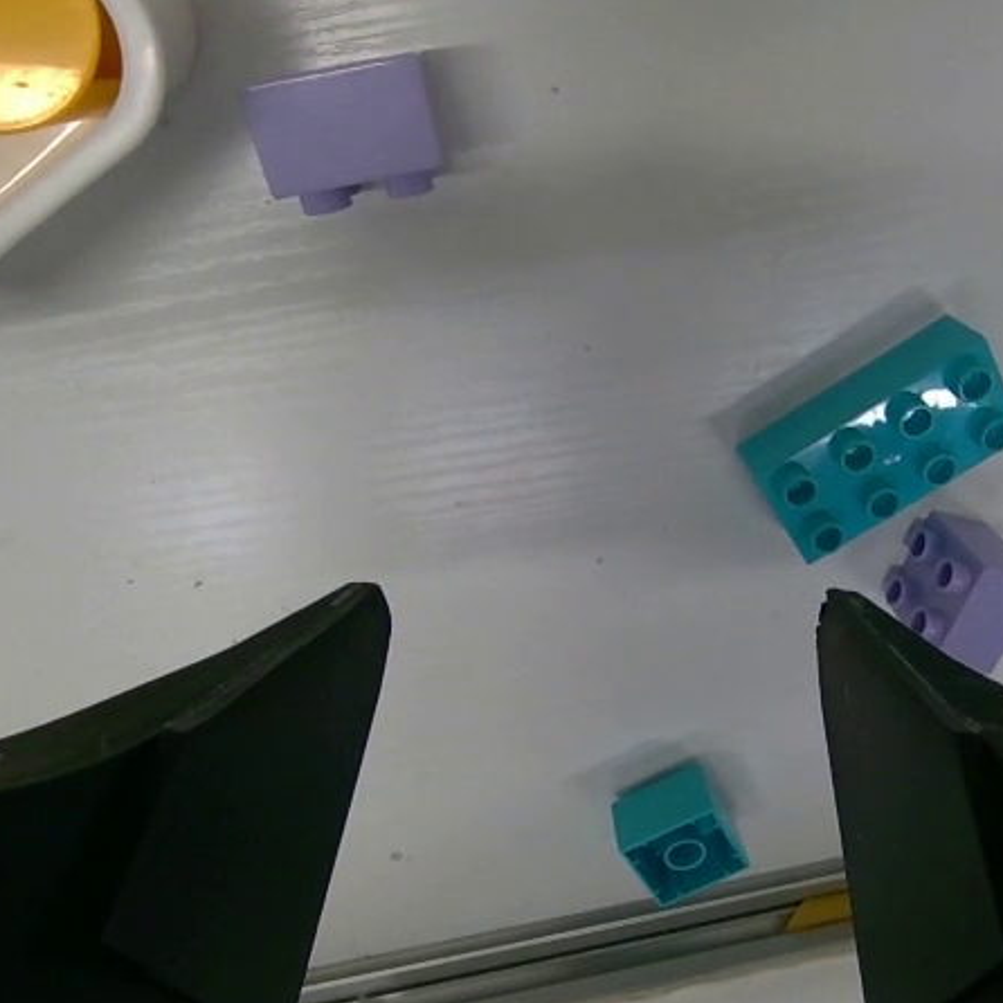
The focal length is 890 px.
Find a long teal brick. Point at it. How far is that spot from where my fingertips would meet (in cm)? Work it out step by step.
Where the fingertips would meet: at (586, 608), depth ≈ 14.9 cm
Long teal brick: at (887, 439), depth ≈ 21.4 cm
Forward = object depth - fingertip depth = 21.4 - 14.9 = 6.5 cm
Right of the fingertips ≈ 7.0 cm
Down from the fingertips ≈ -3.4 cm
Straight-line distance = √(forward² + right² + down²) = √(6.5² + 7.0² + (-3.4)²) = 10.1 cm
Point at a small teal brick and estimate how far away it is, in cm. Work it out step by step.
Pixel: (682, 830)
Opposite edges: (648, 779), (701, 888)
Size in pixels = √((701 - 648)² + (888 - 779)²) = 121 px
True size ≈ 3.8 cm
Depth = focal length · true size / size in pixels = 890 · 3.8 / 121 = 28.0 cm
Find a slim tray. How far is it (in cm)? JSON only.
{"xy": [147, 52], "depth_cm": 12.1}
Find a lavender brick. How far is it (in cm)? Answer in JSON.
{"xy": [961, 585], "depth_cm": 22.8}
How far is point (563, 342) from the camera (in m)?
0.21
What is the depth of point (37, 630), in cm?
22.5
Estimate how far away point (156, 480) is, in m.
0.21
